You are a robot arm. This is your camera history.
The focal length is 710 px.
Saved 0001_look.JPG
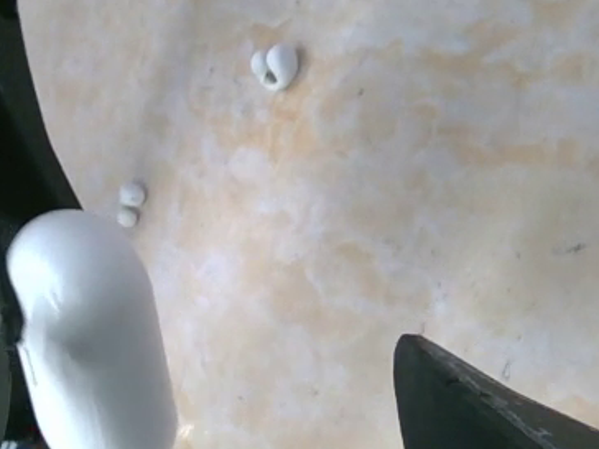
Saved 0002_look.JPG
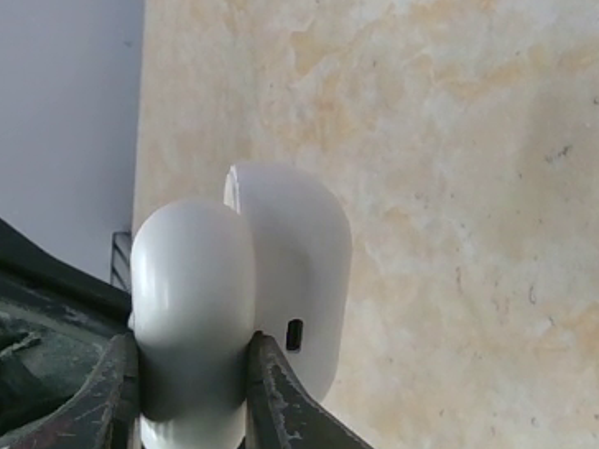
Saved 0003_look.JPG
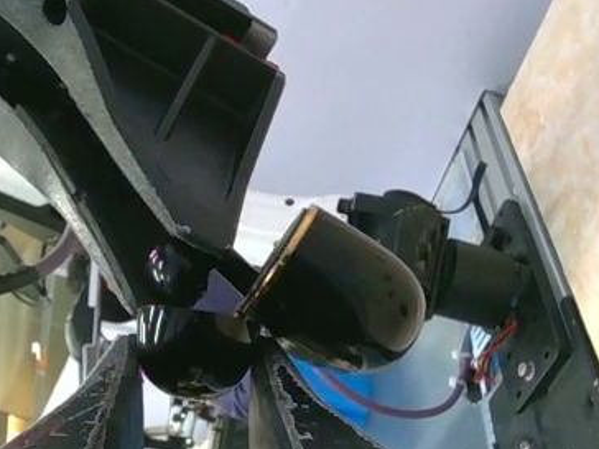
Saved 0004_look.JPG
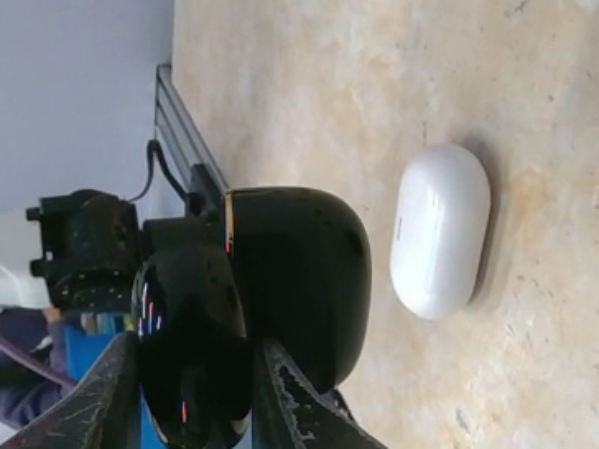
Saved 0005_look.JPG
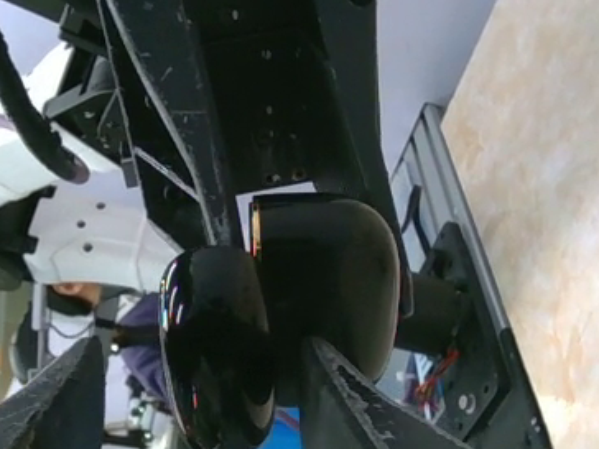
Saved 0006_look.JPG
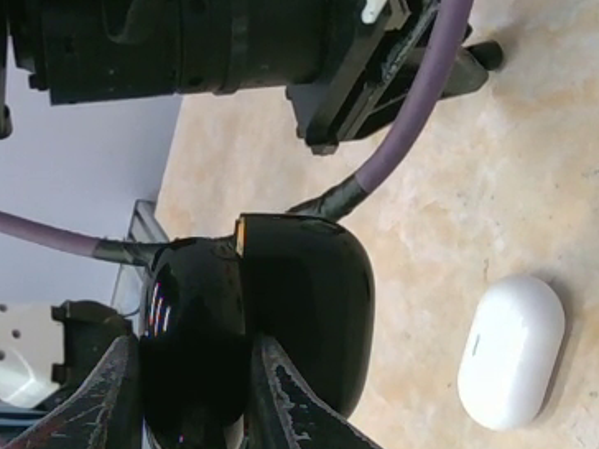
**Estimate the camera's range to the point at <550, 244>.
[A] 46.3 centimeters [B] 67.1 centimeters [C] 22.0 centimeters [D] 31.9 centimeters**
D

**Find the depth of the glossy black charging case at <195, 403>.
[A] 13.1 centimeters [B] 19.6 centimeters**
A

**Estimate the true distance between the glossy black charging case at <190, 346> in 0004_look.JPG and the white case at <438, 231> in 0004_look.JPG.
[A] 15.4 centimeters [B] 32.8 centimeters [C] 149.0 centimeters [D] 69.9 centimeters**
A

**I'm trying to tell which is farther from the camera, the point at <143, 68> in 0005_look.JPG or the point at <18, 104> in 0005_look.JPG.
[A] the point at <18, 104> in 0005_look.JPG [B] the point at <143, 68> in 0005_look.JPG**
A

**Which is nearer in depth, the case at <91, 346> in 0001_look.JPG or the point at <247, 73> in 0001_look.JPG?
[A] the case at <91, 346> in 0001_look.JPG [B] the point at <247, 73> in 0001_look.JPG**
A

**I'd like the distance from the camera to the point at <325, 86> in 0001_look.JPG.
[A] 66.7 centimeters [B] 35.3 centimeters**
B

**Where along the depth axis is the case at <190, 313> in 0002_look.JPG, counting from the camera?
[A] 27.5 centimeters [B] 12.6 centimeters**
B

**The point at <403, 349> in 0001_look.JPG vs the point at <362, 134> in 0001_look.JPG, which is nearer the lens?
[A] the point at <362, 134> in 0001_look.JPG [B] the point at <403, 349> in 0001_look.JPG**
B

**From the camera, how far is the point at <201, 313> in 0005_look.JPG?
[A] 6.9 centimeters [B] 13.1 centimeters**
B

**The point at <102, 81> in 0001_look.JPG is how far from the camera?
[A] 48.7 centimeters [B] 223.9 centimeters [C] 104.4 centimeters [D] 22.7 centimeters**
A

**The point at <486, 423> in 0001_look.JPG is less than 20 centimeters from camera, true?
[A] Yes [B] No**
A

